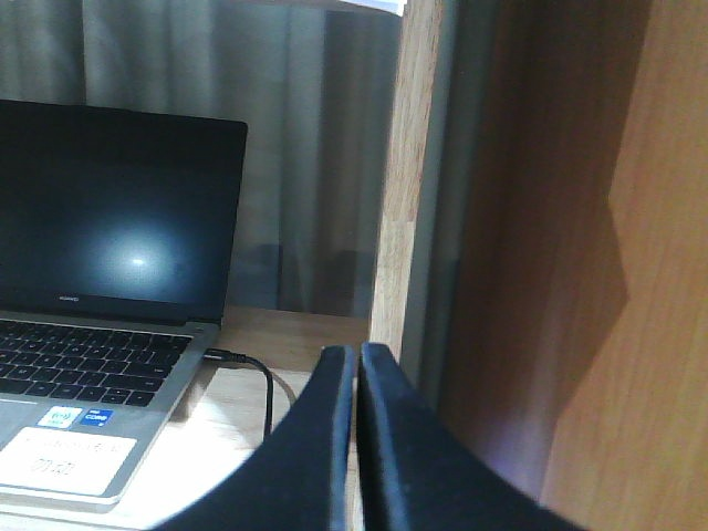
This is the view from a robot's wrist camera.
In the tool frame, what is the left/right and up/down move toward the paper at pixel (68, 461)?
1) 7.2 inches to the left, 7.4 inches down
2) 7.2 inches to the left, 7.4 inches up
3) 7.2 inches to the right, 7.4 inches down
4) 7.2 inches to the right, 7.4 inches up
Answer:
1
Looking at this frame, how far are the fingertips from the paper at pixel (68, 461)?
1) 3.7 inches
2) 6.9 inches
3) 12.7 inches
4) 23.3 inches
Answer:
3
